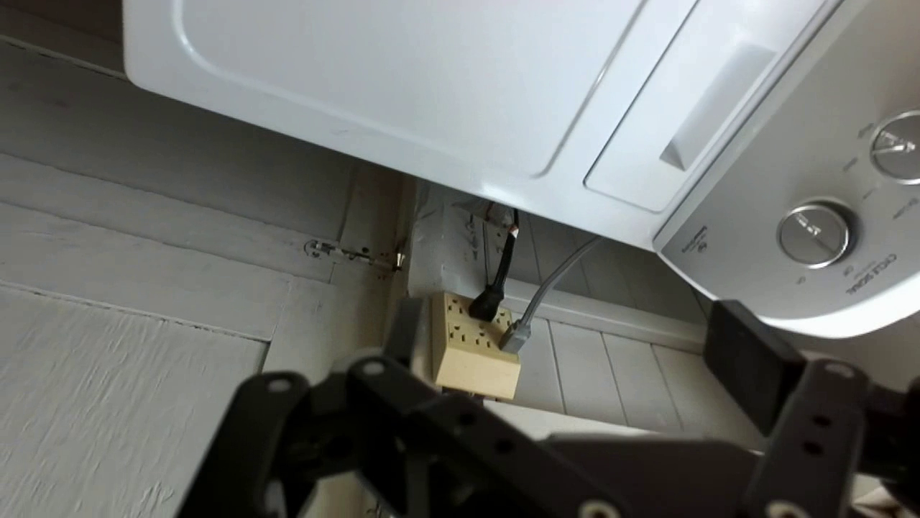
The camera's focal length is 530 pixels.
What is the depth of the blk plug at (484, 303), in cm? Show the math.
Real span ≈ 4.2 cm
Edges: (478, 319), (494, 284)
Span in the image = √((494 − 478)² + (319 − 284)²) = 38 px
Distance from the camera = focal length × real span / span in the image = 530 × 4.2 / 38 = 58.6 cm
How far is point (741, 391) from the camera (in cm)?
14.0
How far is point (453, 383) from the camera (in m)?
0.51
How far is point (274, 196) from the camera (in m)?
0.72
